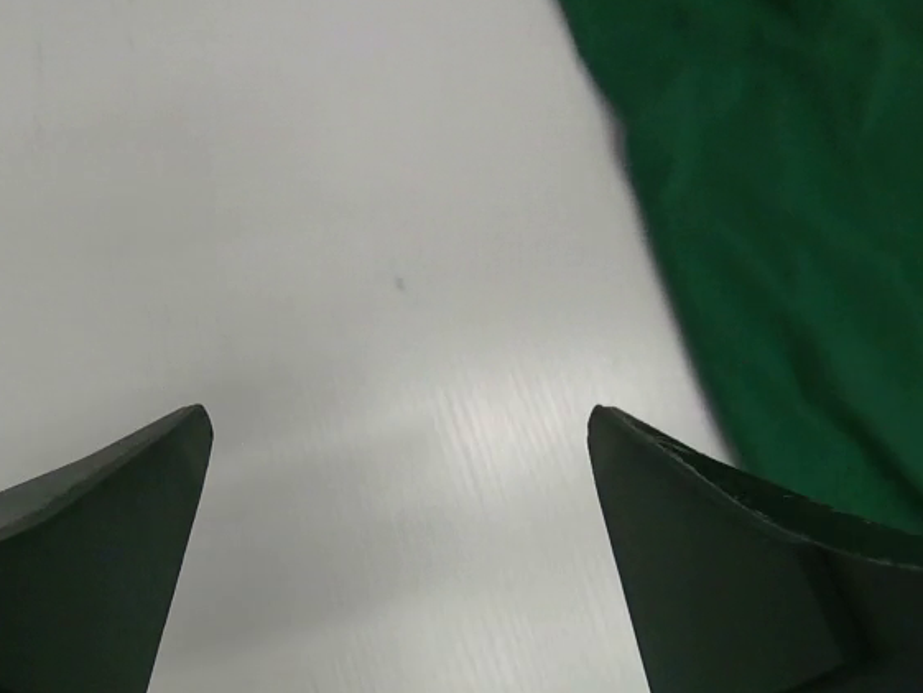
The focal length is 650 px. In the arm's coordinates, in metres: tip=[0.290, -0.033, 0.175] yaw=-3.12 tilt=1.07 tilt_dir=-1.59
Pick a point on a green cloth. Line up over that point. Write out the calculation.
Green cloth: pixel (759, 66)
Spot straight below the gripper: (378, 444)
Offset right in the picture ≈ 0.197 m
Offset up in the picture ≈ 0.192 m
Picture right, in the arm's axes = (cos(yaw), sin(yaw)) = (cos(-3.12), sin(-3.12)) = (-1.000, -0.022)
Picture up, in the arm's axes = (-sin(yaw), cos(yaw)) = (0.022, -1.000)
Move = offset right * picture right + offset up * picture up = 0.197 * (-1.000, -0.022) + 0.192 * (0.022, -1.000) = (-0.193, -0.196) m
Target = tip + move = (0.290, -0.033) + (-0.193, -0.196) = (0.097, -0.229) m
Length of the move = sqrt((-0.193)^2 + (-0.196)^2) = 0.275 m
Lined up to begin with (within 0.02 m)? 0.275 >= 0.02, so no
